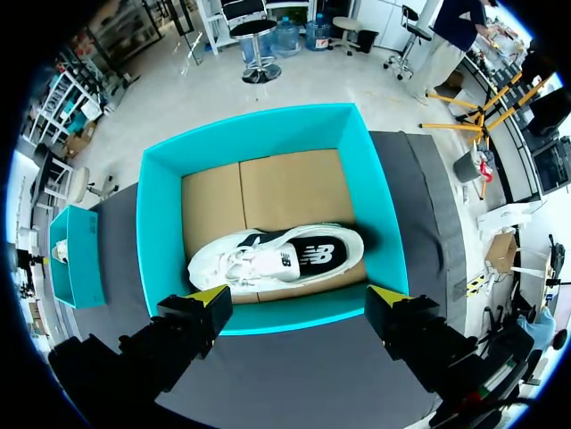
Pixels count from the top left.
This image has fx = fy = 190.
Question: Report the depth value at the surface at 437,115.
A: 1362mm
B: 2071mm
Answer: A

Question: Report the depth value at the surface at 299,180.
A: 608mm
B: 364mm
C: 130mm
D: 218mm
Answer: B

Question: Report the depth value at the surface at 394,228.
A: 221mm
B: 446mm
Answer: A

